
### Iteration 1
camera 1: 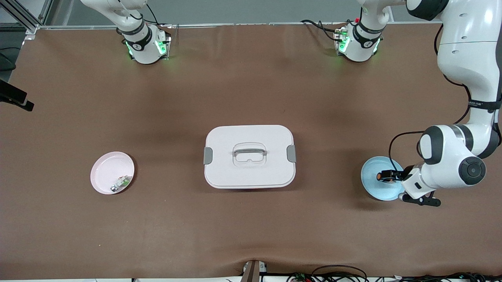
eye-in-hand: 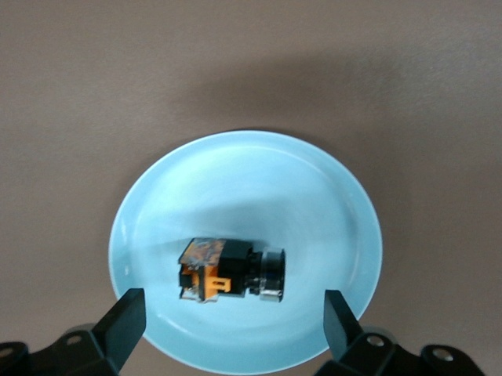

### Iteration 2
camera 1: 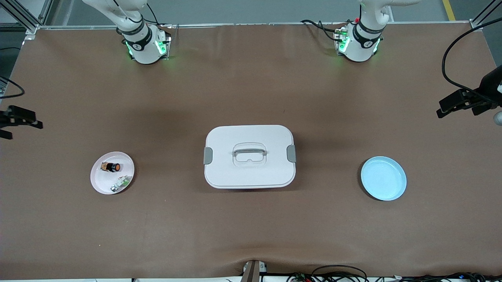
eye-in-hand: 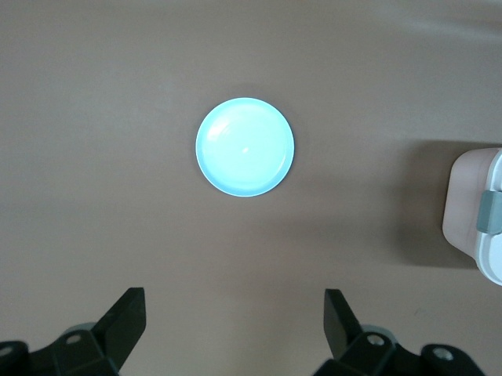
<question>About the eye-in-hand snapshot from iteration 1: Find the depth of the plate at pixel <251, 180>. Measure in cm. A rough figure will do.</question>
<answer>20 cm</answer>
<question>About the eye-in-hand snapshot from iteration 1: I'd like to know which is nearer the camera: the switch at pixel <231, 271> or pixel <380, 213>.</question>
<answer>the switch at pixel <231, 271></answer>
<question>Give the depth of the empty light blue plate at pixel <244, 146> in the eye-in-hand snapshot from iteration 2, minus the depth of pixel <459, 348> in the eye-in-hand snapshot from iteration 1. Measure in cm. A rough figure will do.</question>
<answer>33 cm</answer>
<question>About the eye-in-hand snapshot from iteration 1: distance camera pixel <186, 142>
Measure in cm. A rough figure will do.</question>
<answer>20 cm</answer>
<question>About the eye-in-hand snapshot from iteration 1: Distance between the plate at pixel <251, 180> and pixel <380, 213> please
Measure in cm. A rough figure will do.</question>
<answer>10 cm</answer>
